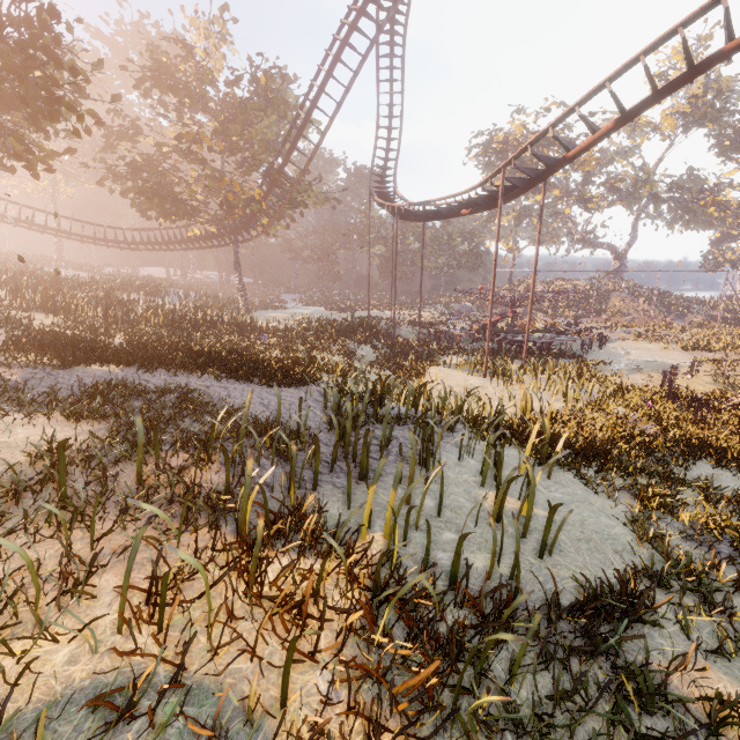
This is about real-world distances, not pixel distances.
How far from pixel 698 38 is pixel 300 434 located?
74392 mm

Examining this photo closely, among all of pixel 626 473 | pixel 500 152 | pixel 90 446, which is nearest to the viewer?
pixel 90 446

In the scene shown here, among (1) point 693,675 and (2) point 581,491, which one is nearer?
(1) point 693,675

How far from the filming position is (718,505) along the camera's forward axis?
6352mm

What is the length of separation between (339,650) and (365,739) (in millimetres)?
700

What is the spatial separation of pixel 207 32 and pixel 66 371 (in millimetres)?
31936

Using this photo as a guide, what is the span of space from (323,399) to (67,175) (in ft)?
179

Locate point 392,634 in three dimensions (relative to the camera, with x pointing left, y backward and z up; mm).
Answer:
(-194, -3176, -2268)

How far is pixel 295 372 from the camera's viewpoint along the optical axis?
12133 mm

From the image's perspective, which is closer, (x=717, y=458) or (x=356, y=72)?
(x=717, y=458)

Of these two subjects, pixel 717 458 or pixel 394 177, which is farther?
pixel 394 177

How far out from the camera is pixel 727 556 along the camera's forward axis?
15.1ft

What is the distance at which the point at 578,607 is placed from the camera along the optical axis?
355 cm

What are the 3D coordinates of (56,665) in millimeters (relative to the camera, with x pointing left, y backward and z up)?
(2189, -2580, -2060)

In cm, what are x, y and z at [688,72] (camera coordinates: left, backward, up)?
(-964, -1120, 901)

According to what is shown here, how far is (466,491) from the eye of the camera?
5902 mm

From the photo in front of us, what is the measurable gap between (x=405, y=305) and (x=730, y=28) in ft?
133

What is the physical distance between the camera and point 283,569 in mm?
3393

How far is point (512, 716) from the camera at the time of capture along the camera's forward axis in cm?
241

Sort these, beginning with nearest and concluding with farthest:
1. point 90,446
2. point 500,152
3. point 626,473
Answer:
point 90,446, point 626,473, point 500,152

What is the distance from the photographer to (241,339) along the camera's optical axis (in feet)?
69.4

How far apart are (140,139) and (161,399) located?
26023mm

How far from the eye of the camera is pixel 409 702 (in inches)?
95.9
